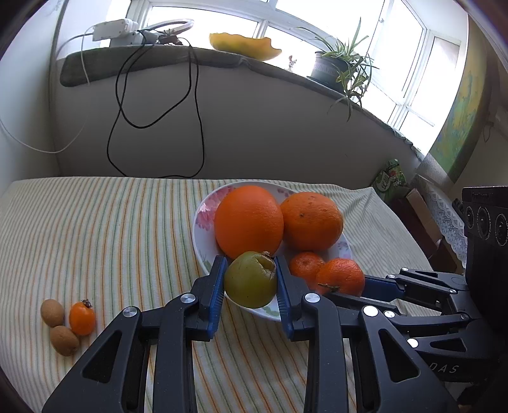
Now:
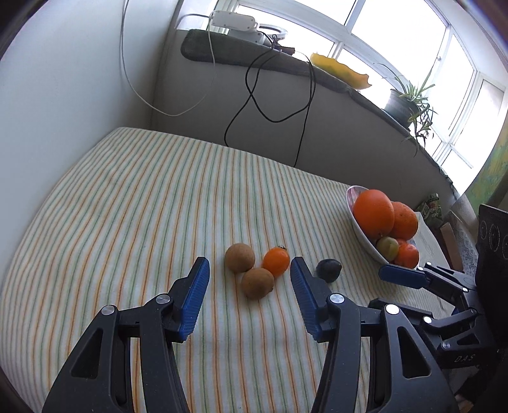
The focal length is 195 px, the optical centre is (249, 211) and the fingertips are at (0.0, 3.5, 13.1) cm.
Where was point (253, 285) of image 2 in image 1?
[58, 342]
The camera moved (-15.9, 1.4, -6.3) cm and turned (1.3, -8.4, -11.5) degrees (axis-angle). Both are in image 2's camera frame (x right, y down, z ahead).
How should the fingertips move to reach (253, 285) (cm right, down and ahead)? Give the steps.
In image 1: (58, 342)
Lens distortion: too large to triangulate
Depth by eye ≈ 14.5 cm
Right of the camera ≈ 0.3 cm
Down from the camera ≈ 5.8 cm
Offset = (right, down, depth) - fingertips = (0.3, 5.8, 14.5) - (0.0, 3.5, 13.1) = (0.3, 2.3, 1.4) cm
Between the fingers? no
